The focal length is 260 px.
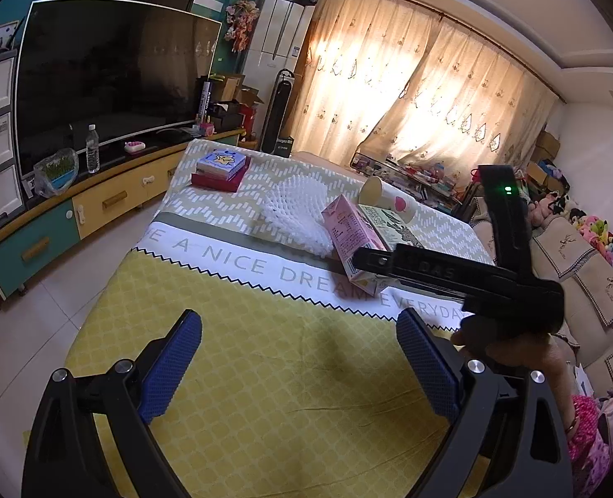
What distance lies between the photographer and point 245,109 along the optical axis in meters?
1.936

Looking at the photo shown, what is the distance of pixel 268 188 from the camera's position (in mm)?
385

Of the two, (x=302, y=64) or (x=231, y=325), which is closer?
(x=231, y=325)

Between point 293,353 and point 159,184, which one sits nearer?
point 293,353

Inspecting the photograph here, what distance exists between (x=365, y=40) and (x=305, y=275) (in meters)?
2.871

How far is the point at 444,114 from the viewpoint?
2.191 meters

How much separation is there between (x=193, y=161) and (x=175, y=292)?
0.876 ft

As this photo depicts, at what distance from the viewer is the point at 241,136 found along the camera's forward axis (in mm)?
2039

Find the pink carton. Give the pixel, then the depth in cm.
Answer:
[348, 232], 26.2 cm

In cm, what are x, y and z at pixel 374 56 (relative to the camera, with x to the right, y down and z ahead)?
(74.4, -201.4, 205.7)

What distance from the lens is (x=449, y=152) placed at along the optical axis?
239.6 cm

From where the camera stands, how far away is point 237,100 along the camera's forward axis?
1.859m

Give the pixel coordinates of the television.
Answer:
(103, 79)

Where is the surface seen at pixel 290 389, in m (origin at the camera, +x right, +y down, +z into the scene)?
(-0.011, 0.098, 0.160)

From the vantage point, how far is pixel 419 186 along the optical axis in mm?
2401

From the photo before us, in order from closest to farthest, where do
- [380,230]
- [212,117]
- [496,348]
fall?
[496,348] → [380,230] → [212,117]

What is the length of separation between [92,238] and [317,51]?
8.822ft

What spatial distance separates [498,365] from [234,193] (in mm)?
351

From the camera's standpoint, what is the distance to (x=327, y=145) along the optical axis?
8.904 ft
